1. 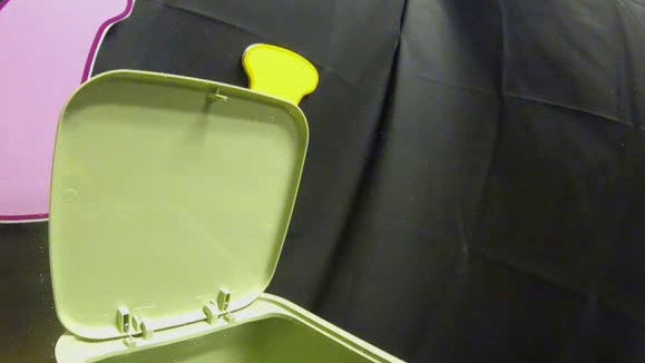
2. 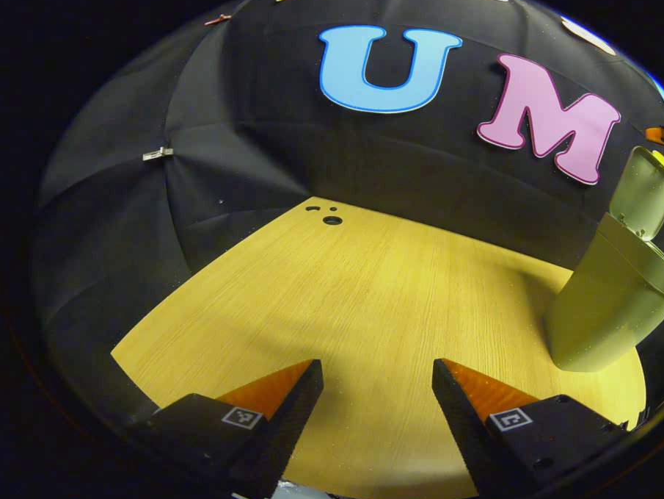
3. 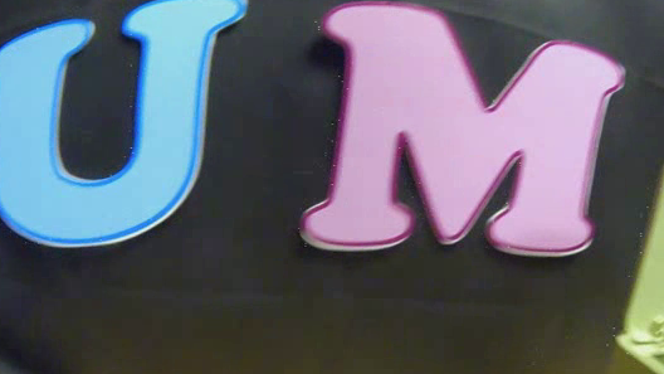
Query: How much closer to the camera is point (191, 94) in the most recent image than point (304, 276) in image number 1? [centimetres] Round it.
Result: 28 centimeters
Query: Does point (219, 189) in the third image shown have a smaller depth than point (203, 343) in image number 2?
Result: no
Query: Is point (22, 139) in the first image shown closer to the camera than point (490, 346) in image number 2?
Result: yes
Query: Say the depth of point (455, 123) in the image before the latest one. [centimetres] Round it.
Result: 41 centimeters
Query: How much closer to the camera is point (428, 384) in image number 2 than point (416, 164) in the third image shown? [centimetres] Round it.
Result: 17 centimeters
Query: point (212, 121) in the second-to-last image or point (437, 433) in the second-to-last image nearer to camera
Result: point (437, 433) in the second-to-last image
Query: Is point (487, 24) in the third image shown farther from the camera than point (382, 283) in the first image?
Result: no
